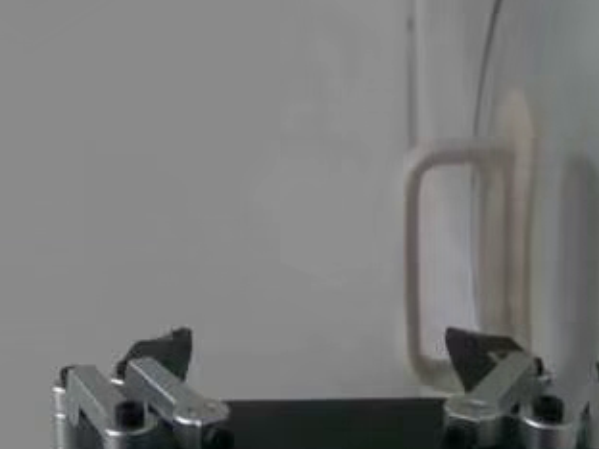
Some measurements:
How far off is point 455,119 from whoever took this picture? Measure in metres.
About 0.439 m.

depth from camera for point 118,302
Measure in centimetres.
About 61.9 cm.

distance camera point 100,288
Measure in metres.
About 0.617 m.

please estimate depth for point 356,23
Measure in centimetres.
About 57.3 cm.

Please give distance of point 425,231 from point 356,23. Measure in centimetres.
About 19.9 cm.

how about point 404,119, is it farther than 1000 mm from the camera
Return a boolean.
False

